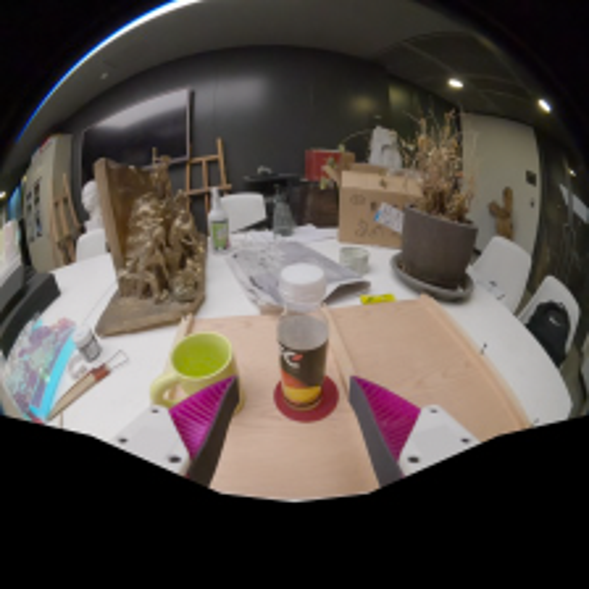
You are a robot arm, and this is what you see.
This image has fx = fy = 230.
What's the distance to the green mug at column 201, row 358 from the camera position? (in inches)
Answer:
About 11.1 inches
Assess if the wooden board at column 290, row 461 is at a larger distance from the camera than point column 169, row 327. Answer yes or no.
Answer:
No
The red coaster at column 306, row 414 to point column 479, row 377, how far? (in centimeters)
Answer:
About 31.8 centimeters
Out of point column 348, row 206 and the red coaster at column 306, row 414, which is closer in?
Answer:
The red coaster at column 306, row 414
